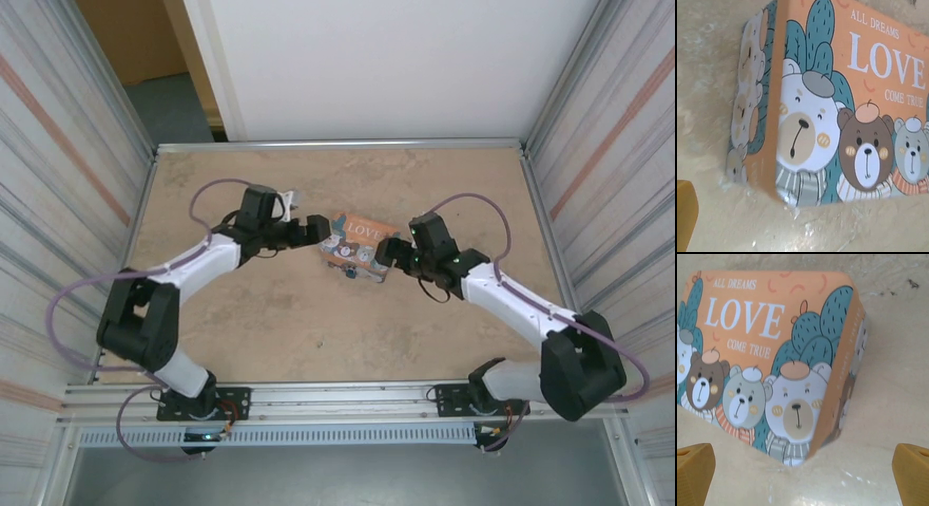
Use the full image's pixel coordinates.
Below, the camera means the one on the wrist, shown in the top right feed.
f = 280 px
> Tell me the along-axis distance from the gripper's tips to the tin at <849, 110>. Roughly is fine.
8 centimeters or so.
